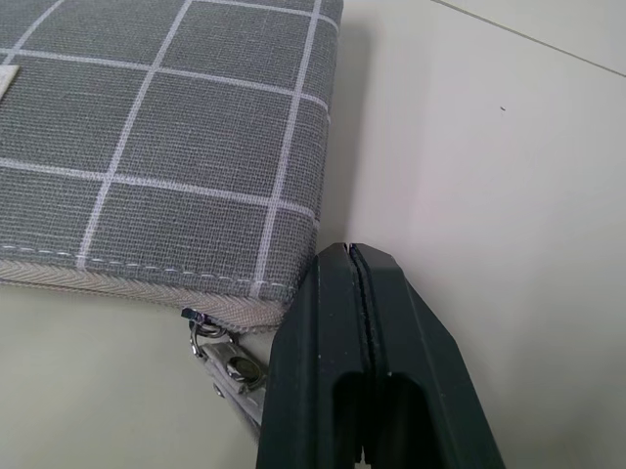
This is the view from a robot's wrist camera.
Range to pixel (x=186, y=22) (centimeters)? 11.3 cm
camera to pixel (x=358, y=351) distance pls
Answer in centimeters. 6.0 cm
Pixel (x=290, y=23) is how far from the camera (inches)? 4.6 in
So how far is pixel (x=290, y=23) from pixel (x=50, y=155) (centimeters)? 7.7 cm
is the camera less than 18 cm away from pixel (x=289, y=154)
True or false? True
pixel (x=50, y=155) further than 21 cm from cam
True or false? False
